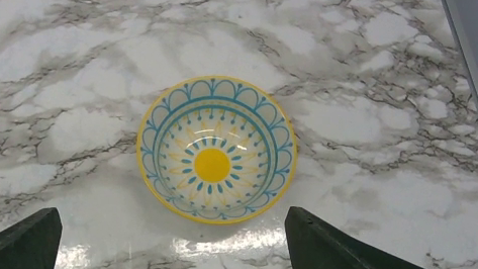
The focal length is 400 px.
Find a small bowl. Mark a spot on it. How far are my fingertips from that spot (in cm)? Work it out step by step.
Where the fingertips would meet: at (171, 219), depth ≈ 14.9 cm
Small bowl: at (217, 145), depth ≈ 35.4 cm
Ahead = object depth - fingertip depth = 35.4 - 14.9 = 20.5 cm
Right of the fingertips ≈ 3.3 cm
Down from the fingertips ≈ -3.9 cm
Total distance = sqrt(ahead^2 + right^2 + down^2) = sqrt(20.5^2 + 3.3^2 + (-3.9)^2) = 21.1 cm
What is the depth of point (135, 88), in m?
0.377
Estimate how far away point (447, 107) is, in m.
0.391
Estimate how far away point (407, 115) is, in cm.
38.6
